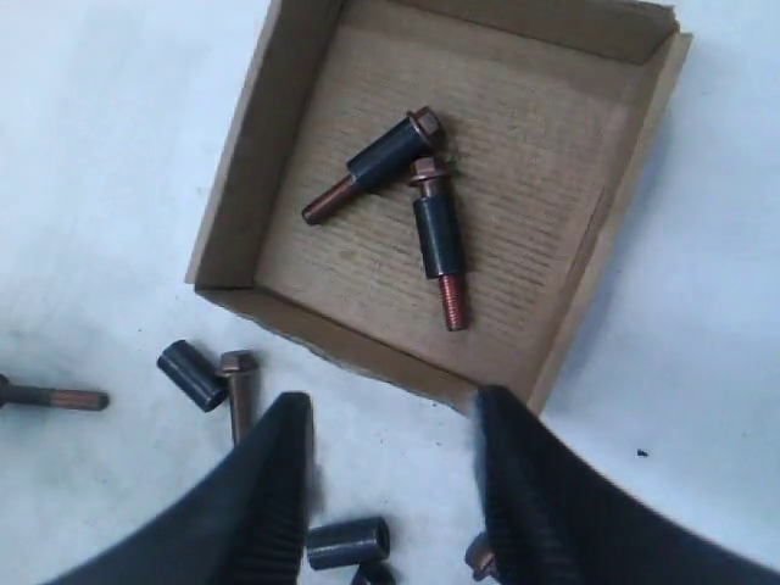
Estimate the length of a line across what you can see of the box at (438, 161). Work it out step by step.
Real size ≈ 15.6 cm
Opposite edges: (243, 91), (618, 227)
Apparent size = sqrt((618 - 243)^2 + (227 - 91)^2) = 399 px
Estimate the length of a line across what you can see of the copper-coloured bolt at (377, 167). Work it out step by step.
Real size ≈ 7.4 cm
Opposite edges: (310, 223), (437, 118)
Apparent size = sqrt((437 - 310)^2 + (223 - 118)^2) = 165 px
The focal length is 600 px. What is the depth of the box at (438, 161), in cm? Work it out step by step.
Depth = focal length * real size / apparent size = 600 * 15.6 / 399 = 23.5 cm
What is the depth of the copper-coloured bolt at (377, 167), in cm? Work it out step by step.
Depth = focal length * real size / apparent size = 600 * 7.4 / 165 = 26.9 cm
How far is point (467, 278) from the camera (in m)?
0.263
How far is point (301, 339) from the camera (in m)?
0.246
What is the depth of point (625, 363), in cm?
24.6
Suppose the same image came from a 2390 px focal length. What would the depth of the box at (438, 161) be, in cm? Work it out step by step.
Depth = focal length * real size / apparent size = 2390 * 15.6 / 399 = 93.4 cm
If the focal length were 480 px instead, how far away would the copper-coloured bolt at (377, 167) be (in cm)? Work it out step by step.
Depth = focal length * real size / apparent size = 480 * 7.4 / 165 = 21.5 cm
